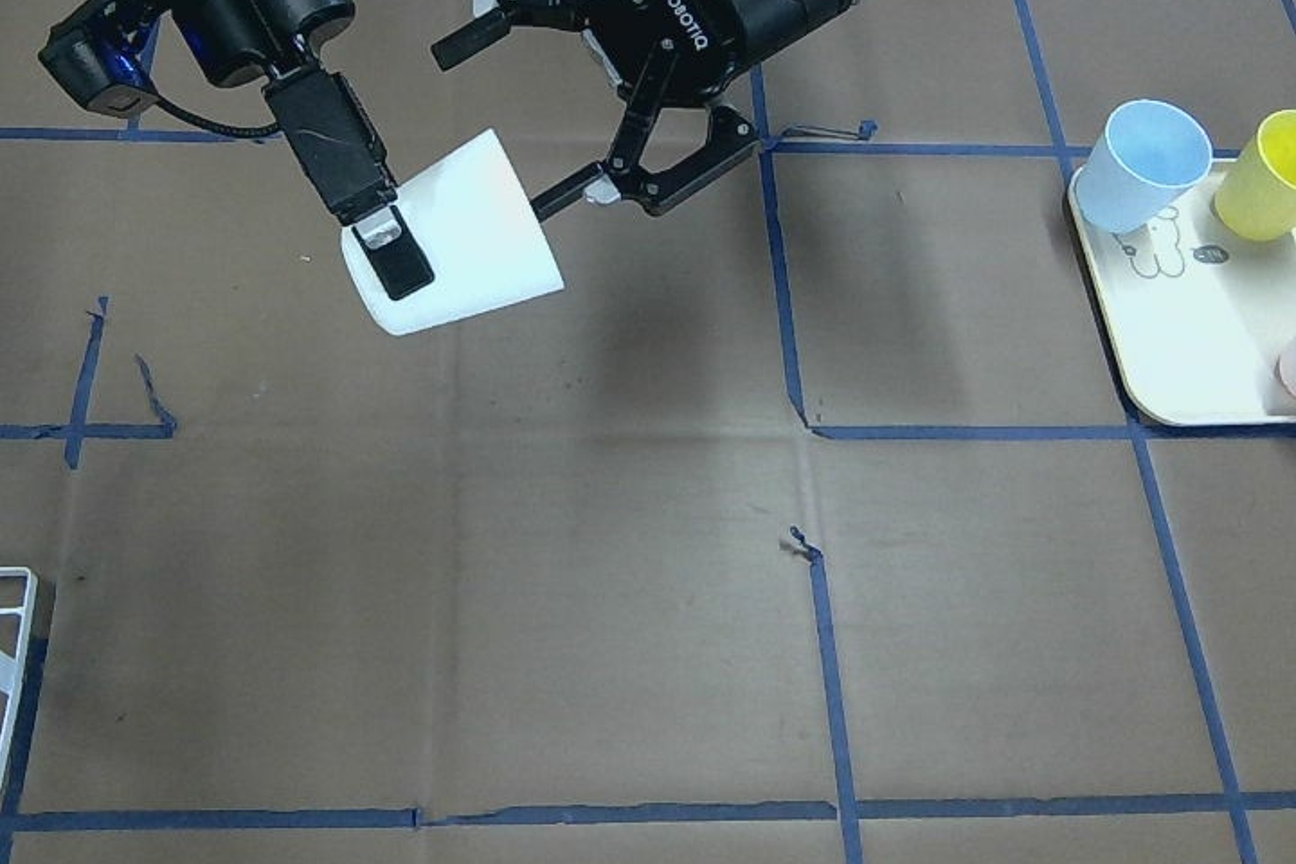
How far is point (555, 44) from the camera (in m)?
1.03
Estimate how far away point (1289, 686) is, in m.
0.80
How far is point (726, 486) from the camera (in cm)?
84.1
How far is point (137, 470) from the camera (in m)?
0.83
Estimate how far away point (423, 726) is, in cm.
76.1
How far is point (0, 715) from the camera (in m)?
0.74
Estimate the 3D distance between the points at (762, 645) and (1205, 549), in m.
0.31
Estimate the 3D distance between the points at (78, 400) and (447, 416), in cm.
25.2
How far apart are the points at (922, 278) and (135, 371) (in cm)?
57.1
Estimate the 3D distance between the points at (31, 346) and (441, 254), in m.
0.45
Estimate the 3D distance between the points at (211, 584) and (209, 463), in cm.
8.0
